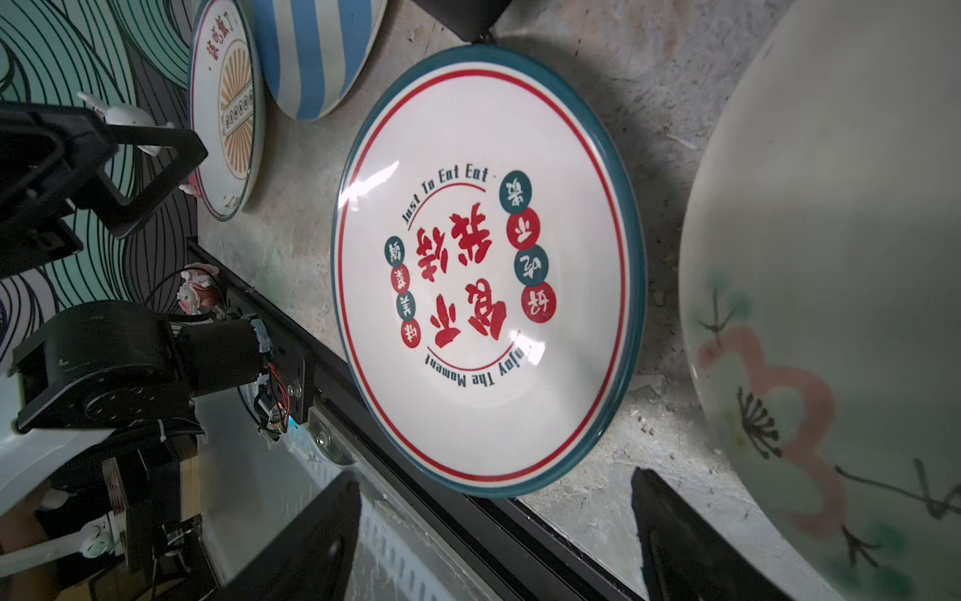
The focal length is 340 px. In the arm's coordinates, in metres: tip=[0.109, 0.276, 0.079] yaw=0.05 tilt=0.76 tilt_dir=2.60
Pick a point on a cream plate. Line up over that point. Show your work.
Cream plate: pixel (488, 255)
Where the gripper would land: (573, 420)
Gap right in the image ≈ -0.052 m
Gap up in the image ≈ 0.064 m
Image right, in the arm's axes = (cos(yaw), sin(yaw)) = (cos(0.05), sin(0.05)) = (0.999, 0.050)
Image up, in the arm's axes = (-sin(yaw), cos(yaw)) = (-0.050, 0.999)
Move = gap right × image right + gap up × image up = -0.052 × (0.999, 0.050) + 0.064 × (-0.050, 0.999) = (-0.055, 0.061) m
Goal = tip + move = (0.109, 0.276) + (-0.055, 0.061) = (0.054, 0.337) m
Distance to move = √((-0.055)² + 0.061²) = 0.082 m
Lined up before moving (within 0.02 m)? 0.082 ≥ 0.02, so no
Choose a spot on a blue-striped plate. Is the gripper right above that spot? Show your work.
Blue-striped plate: pixel (315, 38)
Where the gripper would land: (573, 420)
Gap right in the image ≈ -0.210 m
Gap up in the image ≈ 0.220 m
Image right, in the arm's axes = (cos(yaw), sin(yaw)) = (cos(0.05), sin(0.05)) = (0.999, 0.050)
Image up, in the arm's axes = (-sin(yaw), cos(yaw)) = (-0.050, 0.999)
Move = gap right × image right + gap up × image up = -0.210 × (0.999, 0.050) + 0.220 × (-0.050, 0.999) = (-0.221, 0.209) m
Goal = tip + move = (0.109, 0.276) + (-0.221, 0.209) = (-0.112, 0.485) m
Distance to move = √((-0.221)² + 0.209²) = 0.304 m
Lined up (within 0.02 m)? 0.304 ≥ 0.02, so no
